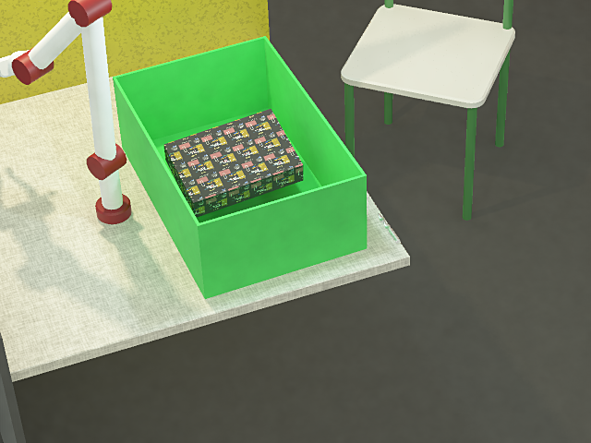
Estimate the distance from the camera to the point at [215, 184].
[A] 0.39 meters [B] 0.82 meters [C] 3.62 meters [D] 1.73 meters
C
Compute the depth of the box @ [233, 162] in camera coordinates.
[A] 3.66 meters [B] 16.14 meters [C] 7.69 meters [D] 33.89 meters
A
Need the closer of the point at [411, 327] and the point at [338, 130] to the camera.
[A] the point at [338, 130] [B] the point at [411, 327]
B
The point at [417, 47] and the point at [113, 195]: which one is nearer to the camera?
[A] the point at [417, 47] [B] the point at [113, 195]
B
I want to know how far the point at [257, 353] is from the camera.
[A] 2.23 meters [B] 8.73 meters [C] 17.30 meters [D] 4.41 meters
D
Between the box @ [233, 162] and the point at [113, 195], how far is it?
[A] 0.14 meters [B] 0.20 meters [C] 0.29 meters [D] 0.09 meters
C
